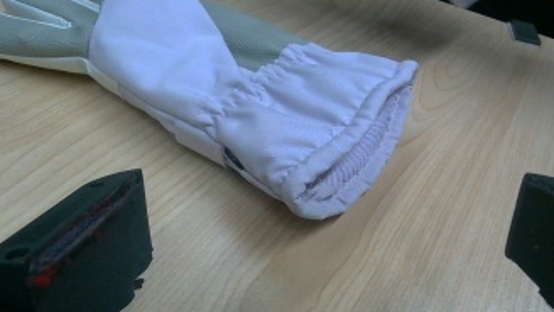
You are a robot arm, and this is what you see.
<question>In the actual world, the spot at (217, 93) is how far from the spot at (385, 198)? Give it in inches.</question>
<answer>They're about 3.4 in apart.</answer>
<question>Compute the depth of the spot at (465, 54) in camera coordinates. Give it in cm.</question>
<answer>The depth is 27.7 cm.</answer>
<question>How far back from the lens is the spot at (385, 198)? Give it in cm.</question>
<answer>It's roughly 16.3 cm from the lens.</answer>
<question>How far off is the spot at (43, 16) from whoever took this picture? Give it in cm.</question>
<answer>I'd estimate 20.7 cm.</answer>
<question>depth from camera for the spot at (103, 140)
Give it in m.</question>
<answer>The camera is 0.174 m from the spot at (103, 140).</answer>
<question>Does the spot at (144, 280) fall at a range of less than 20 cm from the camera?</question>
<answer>yes</answer>
